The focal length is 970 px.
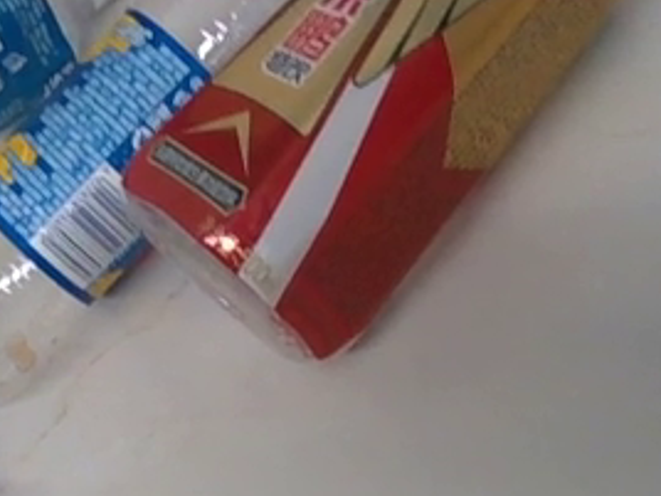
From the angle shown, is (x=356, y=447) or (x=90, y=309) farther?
(x=90, y=309)

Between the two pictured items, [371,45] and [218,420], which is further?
[218,420]

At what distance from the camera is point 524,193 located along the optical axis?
27.6cm

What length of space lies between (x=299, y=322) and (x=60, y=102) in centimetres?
10.6

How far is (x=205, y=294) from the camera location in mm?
303

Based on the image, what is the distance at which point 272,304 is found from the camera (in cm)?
23.1

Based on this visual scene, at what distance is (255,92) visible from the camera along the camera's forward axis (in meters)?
0.243

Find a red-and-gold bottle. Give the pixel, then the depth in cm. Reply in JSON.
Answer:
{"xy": [393, 102], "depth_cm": 23.6}

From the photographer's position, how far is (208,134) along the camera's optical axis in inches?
9.53

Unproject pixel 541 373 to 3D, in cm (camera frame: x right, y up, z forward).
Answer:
(5.1, -3.1, 24.7)

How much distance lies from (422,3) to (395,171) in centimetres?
4.1

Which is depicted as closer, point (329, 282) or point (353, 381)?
point (329, 282)

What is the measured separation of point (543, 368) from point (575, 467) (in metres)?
0.027

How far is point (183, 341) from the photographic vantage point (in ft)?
0.973

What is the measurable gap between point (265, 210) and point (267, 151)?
0.050 ft

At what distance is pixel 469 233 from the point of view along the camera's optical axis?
27.6 centimetres

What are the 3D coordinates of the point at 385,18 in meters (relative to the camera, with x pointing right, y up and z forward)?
(0.013, 0.055, 0.241)

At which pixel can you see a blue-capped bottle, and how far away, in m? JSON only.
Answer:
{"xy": [35, 213], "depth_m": 0.275}

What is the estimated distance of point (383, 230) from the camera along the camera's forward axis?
0.245 metres
